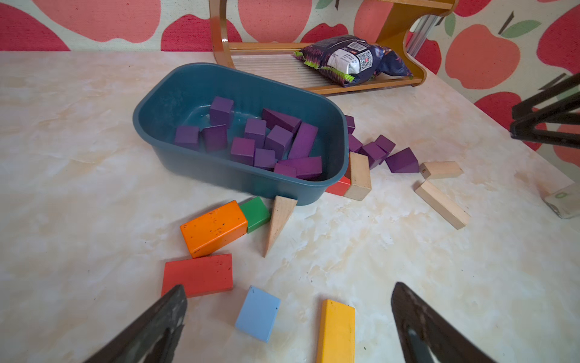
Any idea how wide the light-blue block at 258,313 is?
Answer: Approx. 0.029 m
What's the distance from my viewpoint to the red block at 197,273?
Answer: Approx. 0.188 m
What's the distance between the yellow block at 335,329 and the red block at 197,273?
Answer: Approx. 0.135 m
